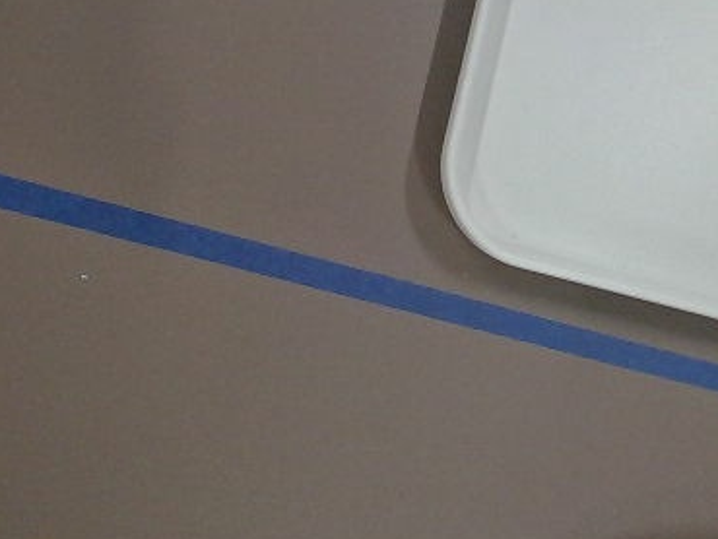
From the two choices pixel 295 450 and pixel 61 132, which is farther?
pixel 295 450

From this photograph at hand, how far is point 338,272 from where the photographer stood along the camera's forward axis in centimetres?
30.0

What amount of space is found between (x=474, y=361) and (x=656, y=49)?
0.432 feet

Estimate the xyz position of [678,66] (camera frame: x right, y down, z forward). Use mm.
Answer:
(116, -74, 333)

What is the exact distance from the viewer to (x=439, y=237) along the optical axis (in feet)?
1.016

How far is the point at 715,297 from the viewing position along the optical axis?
333 mm

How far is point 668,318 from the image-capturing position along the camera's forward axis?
0.336m

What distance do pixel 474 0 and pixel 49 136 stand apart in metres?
0.149

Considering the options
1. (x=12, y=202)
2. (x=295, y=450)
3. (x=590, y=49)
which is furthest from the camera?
(x=590, y=49)

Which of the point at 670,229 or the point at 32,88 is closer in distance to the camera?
the point at 32,88

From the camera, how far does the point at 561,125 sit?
1.047ft

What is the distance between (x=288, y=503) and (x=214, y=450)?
0.030 m

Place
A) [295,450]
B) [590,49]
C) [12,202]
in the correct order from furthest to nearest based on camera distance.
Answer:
[590,49] → [295,450] → [12,202]

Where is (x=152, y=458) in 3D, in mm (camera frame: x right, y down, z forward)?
(-65, 60, 283)

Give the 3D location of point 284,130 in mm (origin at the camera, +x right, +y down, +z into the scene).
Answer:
(-24, -45, 294)

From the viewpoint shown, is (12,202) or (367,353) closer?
(12,202)

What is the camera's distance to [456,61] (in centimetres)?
31.0

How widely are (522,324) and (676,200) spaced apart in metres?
0.075

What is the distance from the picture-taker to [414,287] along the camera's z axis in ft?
1.008

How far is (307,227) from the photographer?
297 millimetres

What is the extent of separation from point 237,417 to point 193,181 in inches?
3.05

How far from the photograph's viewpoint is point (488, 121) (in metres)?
0.310

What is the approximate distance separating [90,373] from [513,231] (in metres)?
0.148
